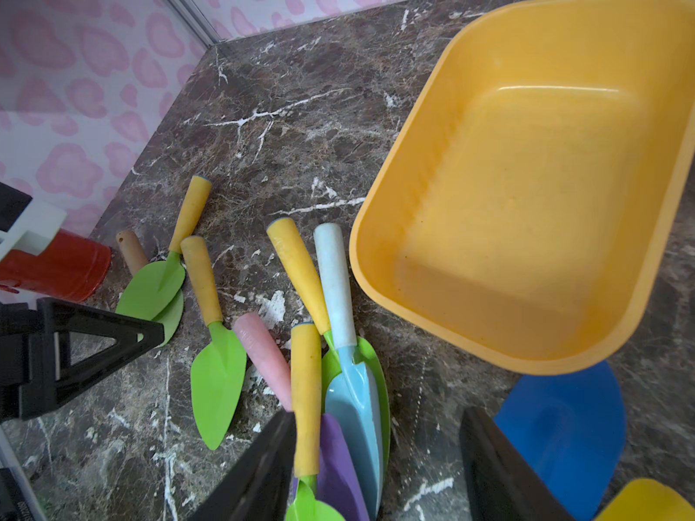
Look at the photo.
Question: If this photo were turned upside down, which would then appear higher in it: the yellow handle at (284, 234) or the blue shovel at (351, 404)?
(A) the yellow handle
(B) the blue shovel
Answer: B

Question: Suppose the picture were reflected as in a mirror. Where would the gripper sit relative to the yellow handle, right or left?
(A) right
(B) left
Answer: B

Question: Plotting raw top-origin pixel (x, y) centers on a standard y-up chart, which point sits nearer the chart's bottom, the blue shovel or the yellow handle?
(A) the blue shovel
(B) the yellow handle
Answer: B

